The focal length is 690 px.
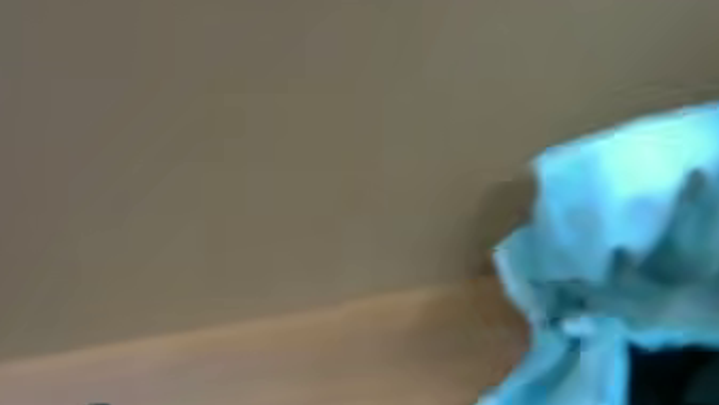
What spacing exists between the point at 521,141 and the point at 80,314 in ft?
1.653

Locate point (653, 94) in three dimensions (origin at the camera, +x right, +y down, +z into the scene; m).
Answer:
(0.266, -0.098, 0.592)

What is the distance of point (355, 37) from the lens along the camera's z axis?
572 millimetres

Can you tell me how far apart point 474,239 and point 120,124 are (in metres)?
0.348

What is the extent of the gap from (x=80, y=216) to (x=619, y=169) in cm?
50.4

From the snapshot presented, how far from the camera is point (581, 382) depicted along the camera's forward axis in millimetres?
563

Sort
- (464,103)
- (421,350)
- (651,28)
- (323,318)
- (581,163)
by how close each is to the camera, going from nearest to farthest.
(581,163)
(651,28)
(464,103)
(421,350)
(323,318)

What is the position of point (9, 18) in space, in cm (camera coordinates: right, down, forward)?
(-26.5, -14.3, 57.7)

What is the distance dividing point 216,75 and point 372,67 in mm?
129

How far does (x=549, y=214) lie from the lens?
0.502 m

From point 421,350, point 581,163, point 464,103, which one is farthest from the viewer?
point 421,350

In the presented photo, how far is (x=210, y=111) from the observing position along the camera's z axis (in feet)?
2.050

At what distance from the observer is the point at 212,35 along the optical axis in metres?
0.578

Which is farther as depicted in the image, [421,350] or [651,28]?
[421,350]

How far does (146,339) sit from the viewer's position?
2.665 feet

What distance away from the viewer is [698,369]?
1.588 feet

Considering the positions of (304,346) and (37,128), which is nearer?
(37,128)

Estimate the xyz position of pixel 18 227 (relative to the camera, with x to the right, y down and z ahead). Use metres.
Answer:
(-0.320, 0.023, 0.719)

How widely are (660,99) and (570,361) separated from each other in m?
0.250

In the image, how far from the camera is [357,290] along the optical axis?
29.83 inches

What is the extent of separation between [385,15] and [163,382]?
0.441 meters

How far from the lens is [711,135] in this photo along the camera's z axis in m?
0.465

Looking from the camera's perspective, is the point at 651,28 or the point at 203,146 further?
the point at 203,146
